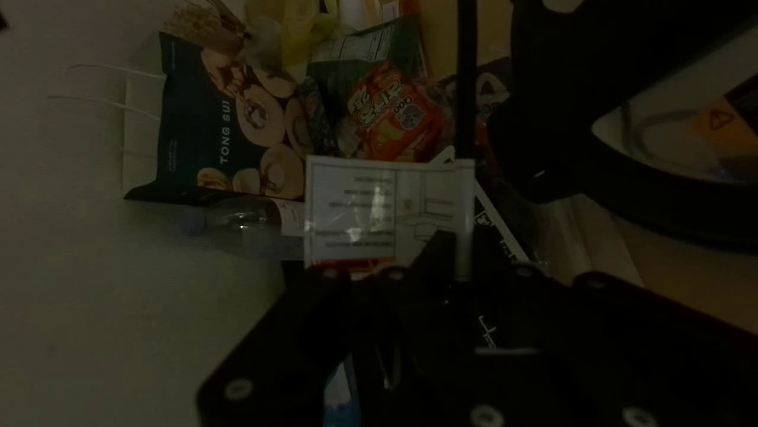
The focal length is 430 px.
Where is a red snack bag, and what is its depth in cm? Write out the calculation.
Location: (395, 114)
Endpoints: (364, 151), (421, 93)
Span in pixels = √((421 - 364)² + (151 - 93)²) = 81 px
Physical span ≈ 11.5 cm
Depth = focal length · physical span / span in pixels = 430 · 11.5 / 81 = 61.0 cm
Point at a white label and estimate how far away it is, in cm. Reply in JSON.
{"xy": [291, 208], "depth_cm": 56.2}
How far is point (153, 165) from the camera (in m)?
0.57
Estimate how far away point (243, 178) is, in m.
0.63
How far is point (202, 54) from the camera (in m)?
0.62
